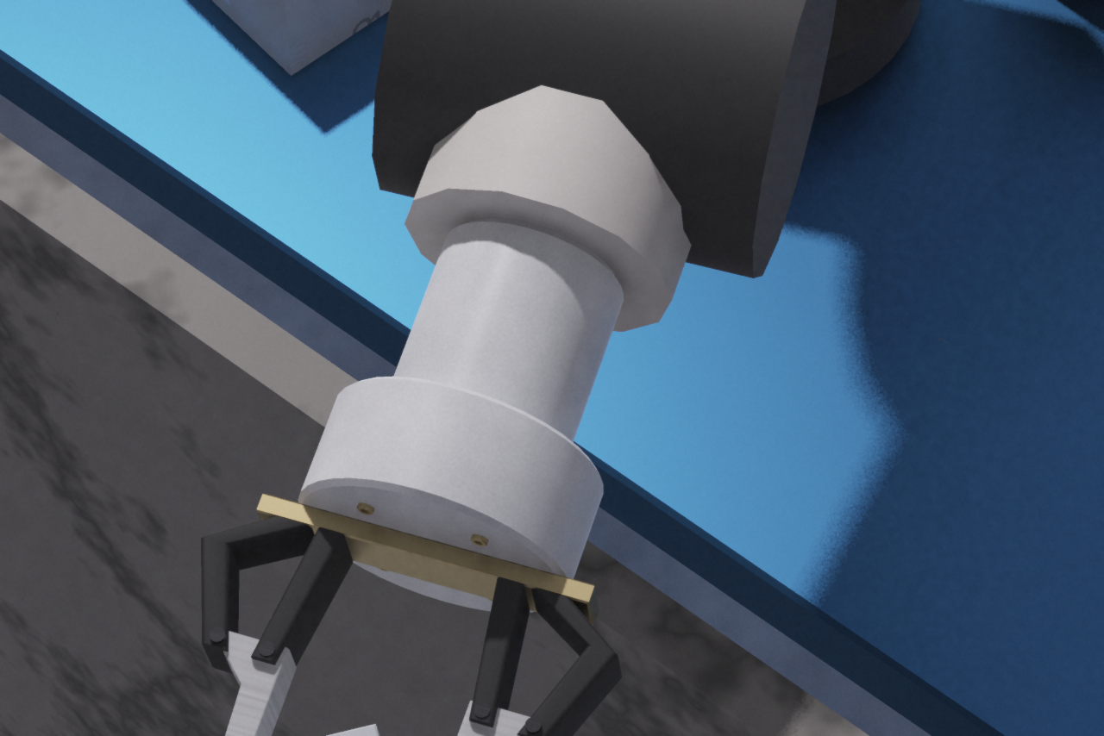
Q: Tell me which of the spot at (173, 230) and the spot at (608, 380) sits nearer to the lens.
A: The spot at (608, 380).
Q: The spot at (1003, 596) from the spot at (723, 217), distance? Round it.
A: 0.3 metres.
Q: how far away is the spot at (620, 336) from the camera in this shot
Round it.
A: 1.4 metres.
Q: What depth does the camera see the spot at (680, 333) at? Round it.
A: 1.4 metres.
Q: What's the straight distance from the spot at (173, 230) over to the spot at (620, 336)? Round it.
A: 0.9 metres.
Q: How far into the scene is the spot at (723, 217), counting from the camera? Round it.
A: 1.1 metres.
